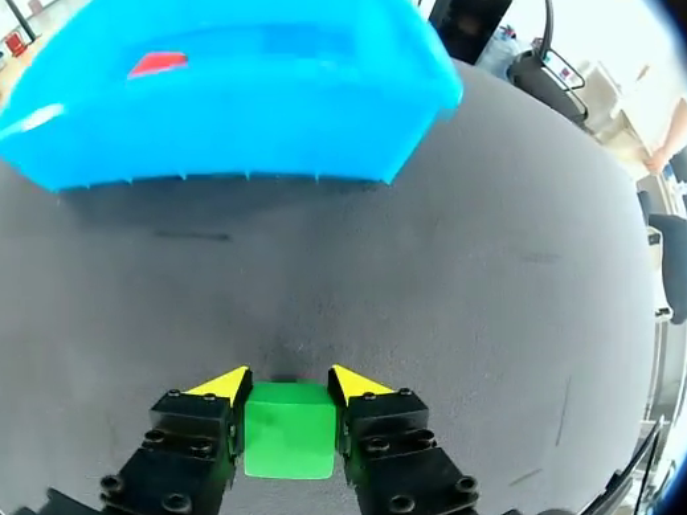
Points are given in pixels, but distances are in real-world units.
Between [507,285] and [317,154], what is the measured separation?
0.411 feet

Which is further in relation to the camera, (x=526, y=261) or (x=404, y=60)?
(x=526, y=261)

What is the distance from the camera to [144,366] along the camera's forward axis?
9.7 cm

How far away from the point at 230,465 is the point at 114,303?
0.096m

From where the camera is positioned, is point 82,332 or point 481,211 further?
point 481,211

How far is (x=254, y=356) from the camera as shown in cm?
10.9

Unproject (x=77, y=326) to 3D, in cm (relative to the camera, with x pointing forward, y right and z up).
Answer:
(9.1, -13.4, -3.5)

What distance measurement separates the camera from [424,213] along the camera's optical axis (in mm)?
141

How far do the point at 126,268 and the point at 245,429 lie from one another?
0.095 metres

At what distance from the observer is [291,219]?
0.127 meters

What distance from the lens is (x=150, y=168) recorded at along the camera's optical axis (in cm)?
10.6

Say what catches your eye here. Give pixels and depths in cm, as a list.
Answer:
- desk (490, 303): 13.7 cm
- green cube (289, 440): 7.7 cm
- red cube (159, 61): 10.4 cm
- blue box (225, 133): 9.2 cm

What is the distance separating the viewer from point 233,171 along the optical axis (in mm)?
122

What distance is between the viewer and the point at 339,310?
4.77 inches

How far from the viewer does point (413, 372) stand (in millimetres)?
121

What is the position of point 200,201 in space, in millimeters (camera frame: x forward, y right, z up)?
(120, -68, 28)

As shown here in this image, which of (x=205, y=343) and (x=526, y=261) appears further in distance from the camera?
(x=526, y=261)

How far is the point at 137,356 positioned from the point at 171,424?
0.062 meters
